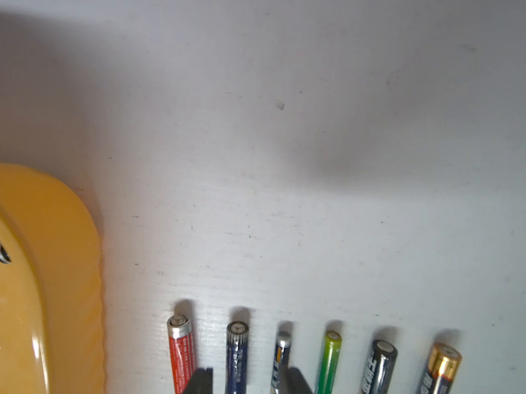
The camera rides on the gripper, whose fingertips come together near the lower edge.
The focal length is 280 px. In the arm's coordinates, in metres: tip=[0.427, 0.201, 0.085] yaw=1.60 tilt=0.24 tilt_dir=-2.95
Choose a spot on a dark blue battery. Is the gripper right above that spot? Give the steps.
Dark blue battery: pixel (238, 327)
Spot straight below the gripper: (247, 286)
Offset right in the picture ≈ -0.006 m
Offset up in the picture ≈ -0.023 m
Picture right, in the arm's axes = (cos(yaw), sin(yaw)) = (cos(1.60), sin(1.60)) = (-0.029, 1.000)
Picture up, in the arm's axes = (-sin(yaw), cos(yaw)) = (-1.000, -0.029)
Move = offset right × picture right + offset up × picture up = -0.006 × (-0.029, 1.000) + (-0.023) × (-1.000, -0.029) = (0.023, -0.005) m
Target = tip + move = (0.427, 0.201) + (0.023, -0.005) = (0.450, 0.196) m
Distance to move = √(0.023² + (-0.005)²) = 0.024 m
Lined up (within 0.02 m)? 0.024 ≥ 0.02, so no
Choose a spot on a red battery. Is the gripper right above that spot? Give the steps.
Red battery: pixel (180, 327)
Spot straight below the gripper: (247, 286)
Offset right in the picture ≈ -0.039 m
Offset up in the picture ≈ -0.020 m
Picture right, in the arm's axes = (cos(yaw), sin(yaw)) = (cos(1.60), sin(1.60)) = (-0.029, 1.000)
Picture up, in the arm's axes = (-sin(yaw), cos(yaw)) = (-1.000, -0.029)
Move = offset right × picture right + offset up × picture up = -0.039 × (-0.029, 1.000) + (-0.020) × (-1.000, -0.029) = (0.021, -0.038) m
Target = tip + move = (0.427, 0.201) + (0.021, -0.038) = (0.448, 0.163) m
Distance to move = √(0.021² + (-0.038)²) = 0.043 m
Lined up (within 0.02 m)? 0.043 ≥ 0.02, so no
